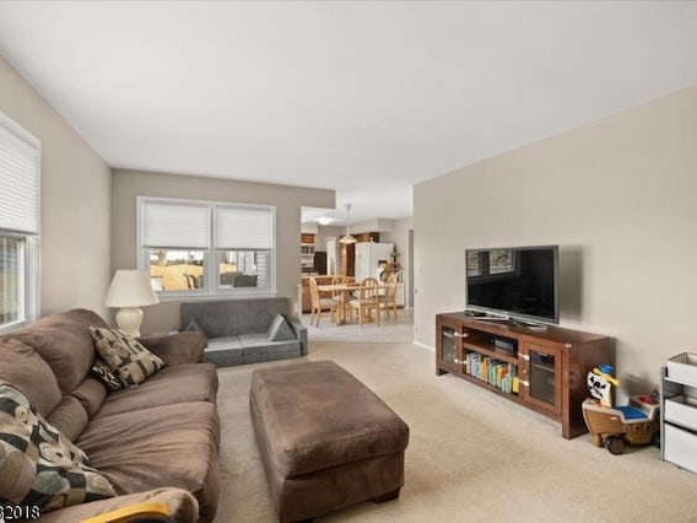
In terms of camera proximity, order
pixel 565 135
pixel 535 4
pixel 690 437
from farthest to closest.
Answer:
pixel 565 135, pixel 690 437, pixel 535 4

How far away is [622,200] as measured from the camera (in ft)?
8.37

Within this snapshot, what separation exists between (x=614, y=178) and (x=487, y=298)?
151 cm

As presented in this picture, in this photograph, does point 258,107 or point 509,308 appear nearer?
point 258,107

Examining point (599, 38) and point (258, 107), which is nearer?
point (599, 38)

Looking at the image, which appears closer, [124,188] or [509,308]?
[509,308]

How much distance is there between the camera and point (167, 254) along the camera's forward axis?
4741 mm

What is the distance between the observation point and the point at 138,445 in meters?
1.60

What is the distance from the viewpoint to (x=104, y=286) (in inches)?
166

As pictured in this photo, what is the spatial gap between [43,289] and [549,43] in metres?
3.66

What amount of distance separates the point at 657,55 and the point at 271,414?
3001 millimetres

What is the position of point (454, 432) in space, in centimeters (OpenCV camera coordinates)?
(81, 129, 252)

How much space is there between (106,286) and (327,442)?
153 inches

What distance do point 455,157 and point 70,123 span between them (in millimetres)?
3693

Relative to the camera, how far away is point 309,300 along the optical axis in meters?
8.21

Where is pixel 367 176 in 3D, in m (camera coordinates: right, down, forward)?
(0.28, -1.18, 4.71)

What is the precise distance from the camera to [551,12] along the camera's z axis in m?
1.57

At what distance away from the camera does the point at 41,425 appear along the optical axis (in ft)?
4.05

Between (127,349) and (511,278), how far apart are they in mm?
3227

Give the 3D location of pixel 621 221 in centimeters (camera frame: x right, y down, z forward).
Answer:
(215, -31, 256)

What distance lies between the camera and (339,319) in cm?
688

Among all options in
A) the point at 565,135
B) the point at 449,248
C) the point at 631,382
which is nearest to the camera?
the point at 631,382

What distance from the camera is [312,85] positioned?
2.29 meters
